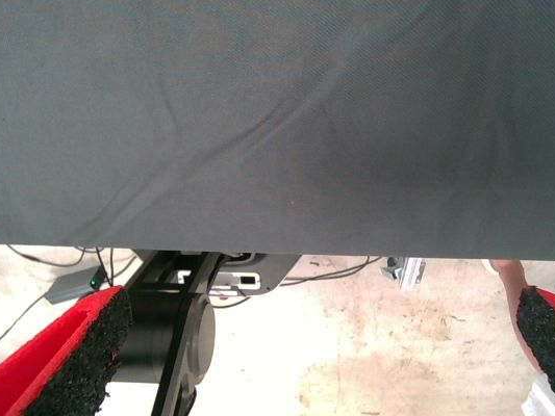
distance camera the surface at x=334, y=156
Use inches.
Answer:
8.1 inches
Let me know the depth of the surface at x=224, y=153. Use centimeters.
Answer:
20.9 centimeters
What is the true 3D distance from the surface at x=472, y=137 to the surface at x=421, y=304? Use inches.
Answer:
62.2 inches
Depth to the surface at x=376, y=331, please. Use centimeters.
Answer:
174.4 centimeters
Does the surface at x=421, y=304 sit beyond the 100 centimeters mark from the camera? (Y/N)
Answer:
Y
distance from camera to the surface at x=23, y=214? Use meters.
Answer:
0.238 meters
